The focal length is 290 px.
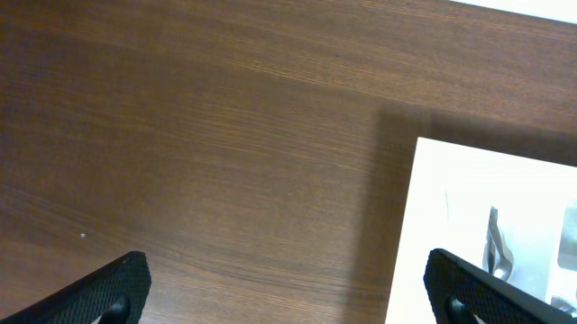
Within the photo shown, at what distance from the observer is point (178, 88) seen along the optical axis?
0.386m

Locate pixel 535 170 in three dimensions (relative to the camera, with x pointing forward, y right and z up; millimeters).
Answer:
(339, 288, -9)

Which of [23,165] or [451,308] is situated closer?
[451,308]

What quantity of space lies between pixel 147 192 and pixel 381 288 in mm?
328

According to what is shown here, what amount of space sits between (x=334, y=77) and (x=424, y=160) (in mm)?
155

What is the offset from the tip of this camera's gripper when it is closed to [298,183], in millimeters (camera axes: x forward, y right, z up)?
(285, 12, 7)

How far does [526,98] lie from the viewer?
1.271 ft

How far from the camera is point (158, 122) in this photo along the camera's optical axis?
1.259 ft

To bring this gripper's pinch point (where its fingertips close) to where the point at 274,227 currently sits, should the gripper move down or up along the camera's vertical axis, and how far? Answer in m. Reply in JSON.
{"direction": "down", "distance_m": 0.050}

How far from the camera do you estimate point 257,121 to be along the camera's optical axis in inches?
15.14

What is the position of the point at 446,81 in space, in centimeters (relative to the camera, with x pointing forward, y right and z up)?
(38.8, 20.9, 10.9)

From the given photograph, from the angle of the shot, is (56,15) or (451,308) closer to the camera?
(451,308)

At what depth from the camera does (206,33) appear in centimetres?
39.0

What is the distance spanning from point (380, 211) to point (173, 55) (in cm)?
34.2

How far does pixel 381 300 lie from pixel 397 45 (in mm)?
336

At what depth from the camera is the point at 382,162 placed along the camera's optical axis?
0.382 m

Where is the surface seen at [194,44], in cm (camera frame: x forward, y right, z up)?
(38.9, -12.8, 15.8)

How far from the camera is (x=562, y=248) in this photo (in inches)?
14.60

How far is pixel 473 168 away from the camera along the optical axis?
0.351 meters

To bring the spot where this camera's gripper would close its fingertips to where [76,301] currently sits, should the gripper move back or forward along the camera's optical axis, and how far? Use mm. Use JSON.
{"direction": "back", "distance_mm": 31}

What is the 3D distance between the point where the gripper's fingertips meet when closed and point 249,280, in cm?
30.7

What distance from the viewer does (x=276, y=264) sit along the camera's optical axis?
37.6cm

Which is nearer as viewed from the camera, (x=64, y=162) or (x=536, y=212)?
(x=536, y=212)

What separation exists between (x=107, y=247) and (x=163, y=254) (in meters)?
0.074

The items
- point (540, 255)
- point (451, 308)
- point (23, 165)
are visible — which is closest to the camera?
point (451, 308)

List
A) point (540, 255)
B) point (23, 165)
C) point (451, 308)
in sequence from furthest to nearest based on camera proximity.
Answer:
point (23, 165), point (540, 255), point (451, 308)

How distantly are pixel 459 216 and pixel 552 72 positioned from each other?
0.234m
